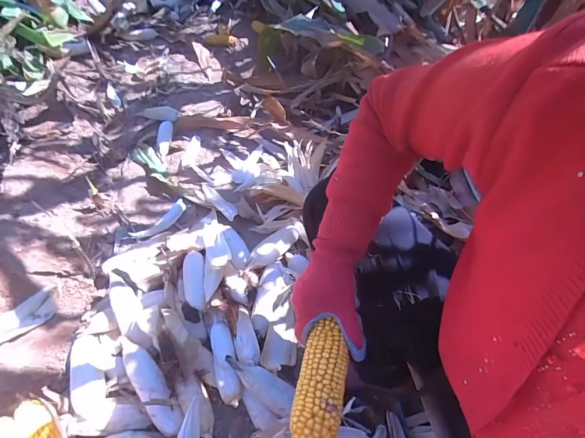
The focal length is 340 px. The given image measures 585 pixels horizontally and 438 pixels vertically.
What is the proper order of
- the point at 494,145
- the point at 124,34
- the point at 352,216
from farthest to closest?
the point at 124,34 > the point at 352,216 > the point at 494,145

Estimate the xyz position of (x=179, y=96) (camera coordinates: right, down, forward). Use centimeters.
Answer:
(-52.3, -56.9, 155.6)

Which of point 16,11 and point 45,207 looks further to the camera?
point 16,11

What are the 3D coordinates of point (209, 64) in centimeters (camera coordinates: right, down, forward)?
(-41.5, -77.1, 167.7)

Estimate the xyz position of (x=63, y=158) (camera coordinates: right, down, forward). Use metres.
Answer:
(-0.810, -0.216, 1.187)

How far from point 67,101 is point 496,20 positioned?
5.435 feet

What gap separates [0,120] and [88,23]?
1.399 meters

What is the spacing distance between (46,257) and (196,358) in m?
0.560

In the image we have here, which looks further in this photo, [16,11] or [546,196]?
[16,11]

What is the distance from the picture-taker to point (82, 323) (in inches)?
31.02

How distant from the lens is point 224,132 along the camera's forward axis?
4.262ft

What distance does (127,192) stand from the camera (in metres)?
1.124

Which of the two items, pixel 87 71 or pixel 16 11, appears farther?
pixel 16 11

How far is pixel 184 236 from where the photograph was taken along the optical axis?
95.7 centimetres

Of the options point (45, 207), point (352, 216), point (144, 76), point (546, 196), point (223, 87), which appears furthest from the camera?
point (144, 76)

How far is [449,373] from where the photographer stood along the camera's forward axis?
33.9cm

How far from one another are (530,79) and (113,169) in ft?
4.175

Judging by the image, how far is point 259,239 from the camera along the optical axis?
0.957 metres

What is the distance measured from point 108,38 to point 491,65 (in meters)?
2.390

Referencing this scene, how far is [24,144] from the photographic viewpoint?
1222 millimetres

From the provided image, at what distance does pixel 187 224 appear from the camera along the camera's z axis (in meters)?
1.011

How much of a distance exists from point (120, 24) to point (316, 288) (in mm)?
2384

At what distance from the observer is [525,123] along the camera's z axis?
0.208 metres
